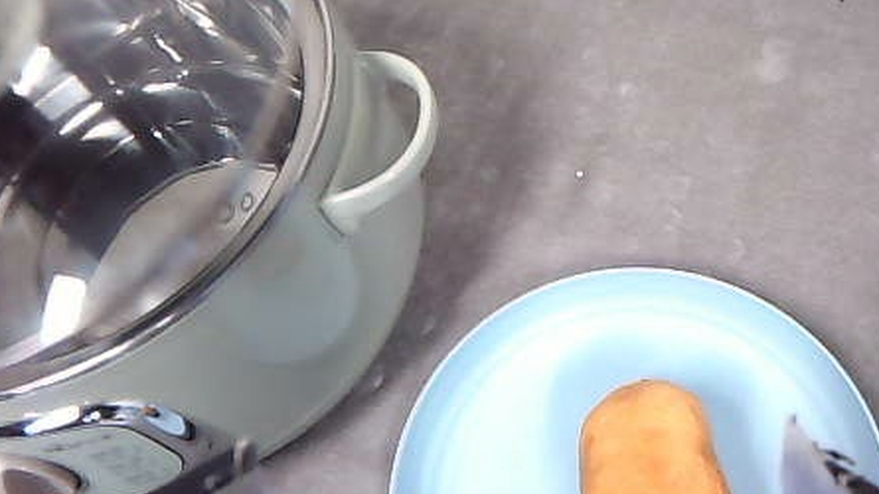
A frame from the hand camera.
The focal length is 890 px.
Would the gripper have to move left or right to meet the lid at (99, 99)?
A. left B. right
A
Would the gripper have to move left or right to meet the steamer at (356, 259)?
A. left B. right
A
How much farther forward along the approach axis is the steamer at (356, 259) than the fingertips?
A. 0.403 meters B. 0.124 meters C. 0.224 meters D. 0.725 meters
C
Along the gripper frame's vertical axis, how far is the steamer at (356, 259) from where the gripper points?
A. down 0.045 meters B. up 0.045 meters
A
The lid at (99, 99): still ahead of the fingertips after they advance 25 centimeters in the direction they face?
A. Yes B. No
A
